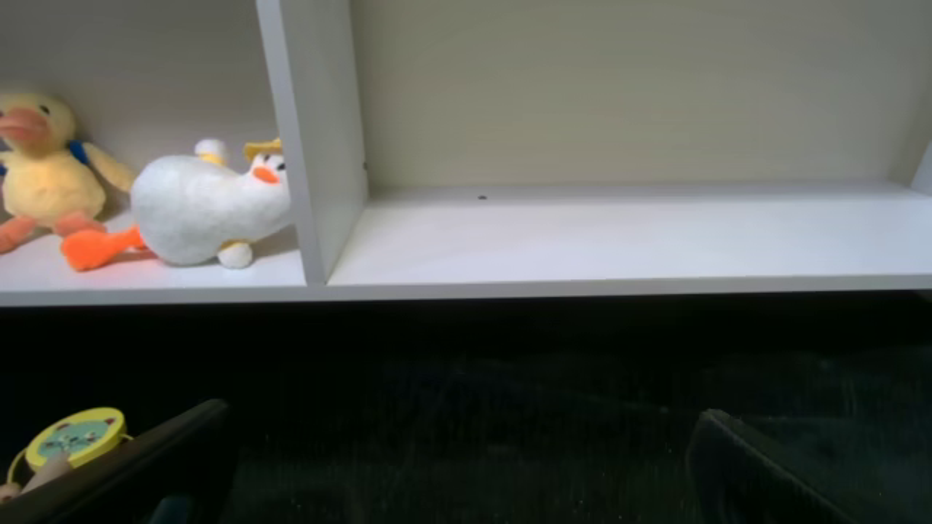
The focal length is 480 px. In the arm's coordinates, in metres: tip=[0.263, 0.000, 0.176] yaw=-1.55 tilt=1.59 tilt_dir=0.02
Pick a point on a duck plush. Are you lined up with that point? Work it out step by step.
Duck plush: at (53, 191)
Where the gripper would land if lowered vertically: below the picture
Offset right in the picture ~ -0.335 m
Offset up in the picture ~ 0.280 m
Picture right, in the arm's axes = (cos(yaw), sin(yaw)) = (cos(-1.55), sin(-1.55)) = (0.021, -1.000)
Picture up, in the arm's axes = (-sin(yaw), cos(yaw)) = (1.000, 0.021)
Move = offset right * picture right + offset up * picture up = -0.335 * (0.021, -1.000) + 0.280 * (1.000, 0.021) = (0.273, 0.341) m
New position = tip + move = (0.263, 0.000) + (0.273, 0.341) = (0.536, 0.341) m
Distance to move = sqrt(0.273**2 + 0.341**2) = 0.437 m
Lined up (within 0.02 m)? 0.437 >= 0.02, so no
